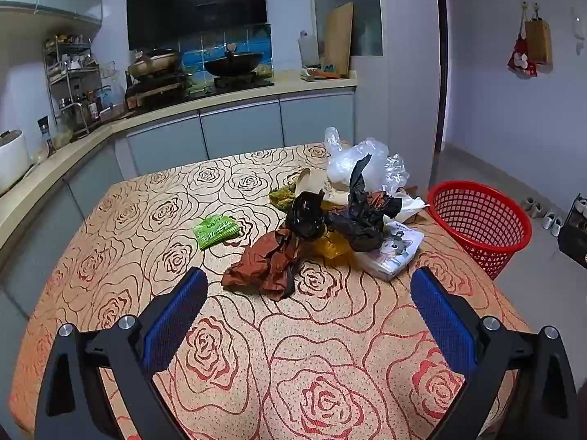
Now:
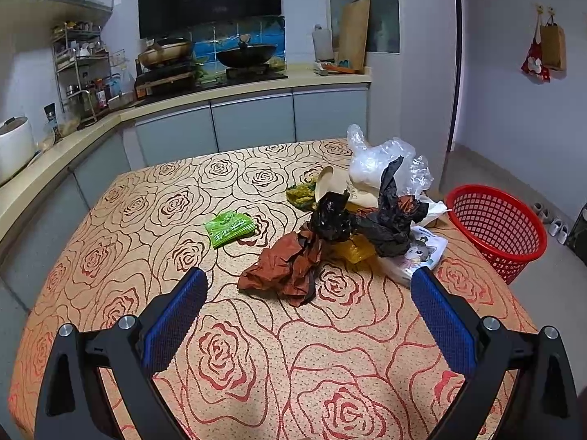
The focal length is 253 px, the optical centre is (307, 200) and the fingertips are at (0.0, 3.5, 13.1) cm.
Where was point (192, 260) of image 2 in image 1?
[181, 261]
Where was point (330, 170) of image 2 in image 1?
[307, 172]
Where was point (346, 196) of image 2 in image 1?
[321, 195]
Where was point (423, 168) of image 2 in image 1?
[398, 165]
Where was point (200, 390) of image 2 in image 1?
[187, 381]
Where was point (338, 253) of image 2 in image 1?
[317, 250]
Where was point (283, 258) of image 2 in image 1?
[261, 255]
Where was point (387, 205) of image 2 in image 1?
[356, 200]
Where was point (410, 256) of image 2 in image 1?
[385, 250]
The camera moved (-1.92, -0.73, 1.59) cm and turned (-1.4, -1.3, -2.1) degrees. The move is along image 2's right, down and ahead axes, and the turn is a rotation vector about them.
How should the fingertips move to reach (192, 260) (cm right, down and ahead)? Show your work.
Match in image 1: (181, 261)
Lens distortion: too large to triangulate
Estimated depth ≈ 29.1 cm
Right of the camera ≈ -14.5 cm
Down from the camera ≈ 7.6 cm
From the fingertips = (right, down, depth) - fingertips = (-14.5, 7.6, 29.1) - (0.0, 3.5, 13.1) = (-14.5, 4.1, 16.0) cm
Is that point where the fingertips would close? no
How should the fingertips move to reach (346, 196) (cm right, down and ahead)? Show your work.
Match in image 1: (321, 195)
Lens distortion: small
With the camera's turn undone = (321, 195) rotated by (1.4, 1.3, 2.1) degrees = (327, 189)
Disparity in x = 327 - 346 = -19 px
Pixels from centre = 327 - 307 = 20 px
Depth = (focal length × move right - pixels from centre × move ahead) / disparity = (253 × (-1.92) - 20 × 1.59) / (-19) = (-485.76 - 31.8) / (-19) = -517.56 / (-19) = 27.2 cm
Right of the camera = (x - centre x) × depth / focal length = (346 - 307) × 27.2 / 253 = 4.2 cm
Down from the camera = (y - centre y) × depth / focal length = (196 - 200) × 27.2 / 253 = -0.4 cm
From the fingertips = (right, down, depth) - fingertips = (4.2, -0.4, 27.2) - (0.0, 3.5, 13.1) = (4.2, -3.9, 14.1) cm
Is that point where the fingertips would close? no
